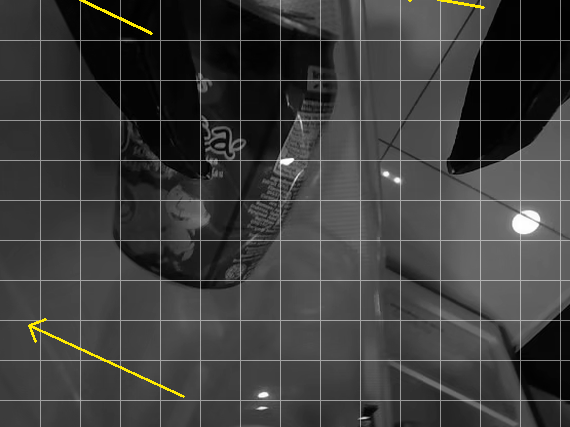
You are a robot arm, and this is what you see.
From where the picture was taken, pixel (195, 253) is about 0.131 meters away.
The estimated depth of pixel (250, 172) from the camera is 0.121 meters.
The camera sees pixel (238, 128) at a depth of 0.116 meters.
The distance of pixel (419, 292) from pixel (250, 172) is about 0.730 meters.
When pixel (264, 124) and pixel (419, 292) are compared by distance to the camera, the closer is pixel (264, 124).
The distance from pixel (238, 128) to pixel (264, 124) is 0.007 meters.
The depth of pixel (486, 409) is 0.629 meters.
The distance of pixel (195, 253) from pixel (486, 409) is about 0.682 meters.
